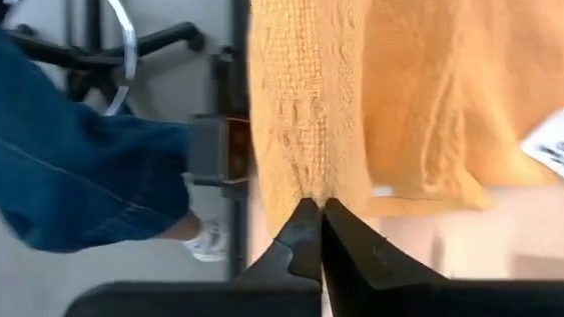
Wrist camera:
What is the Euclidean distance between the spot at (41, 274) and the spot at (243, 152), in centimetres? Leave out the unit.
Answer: 131.3
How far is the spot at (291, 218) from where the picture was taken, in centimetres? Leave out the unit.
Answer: 8.9
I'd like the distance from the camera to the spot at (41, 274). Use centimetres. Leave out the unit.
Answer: 115.6
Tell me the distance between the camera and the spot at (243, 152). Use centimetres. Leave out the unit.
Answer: 23.0
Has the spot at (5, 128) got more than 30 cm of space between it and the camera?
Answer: Yes
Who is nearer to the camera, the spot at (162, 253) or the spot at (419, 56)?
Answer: spot at (419, 56)
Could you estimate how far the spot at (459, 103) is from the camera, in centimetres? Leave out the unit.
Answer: 20.6
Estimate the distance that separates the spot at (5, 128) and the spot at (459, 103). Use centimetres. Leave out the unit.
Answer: 45.1
